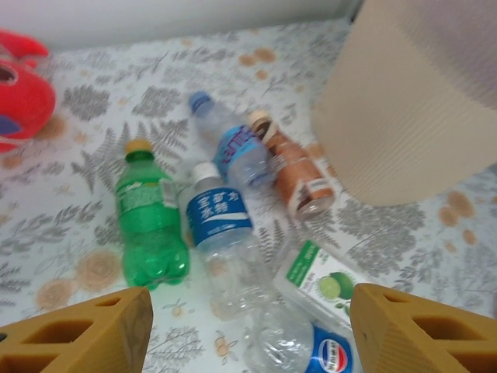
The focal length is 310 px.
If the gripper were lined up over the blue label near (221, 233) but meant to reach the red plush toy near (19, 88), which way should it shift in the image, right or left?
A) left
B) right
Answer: A
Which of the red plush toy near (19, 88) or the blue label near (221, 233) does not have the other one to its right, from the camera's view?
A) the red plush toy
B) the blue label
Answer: B
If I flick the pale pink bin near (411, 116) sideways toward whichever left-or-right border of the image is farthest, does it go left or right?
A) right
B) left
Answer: B
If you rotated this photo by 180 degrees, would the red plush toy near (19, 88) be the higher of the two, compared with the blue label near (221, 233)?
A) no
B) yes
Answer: A
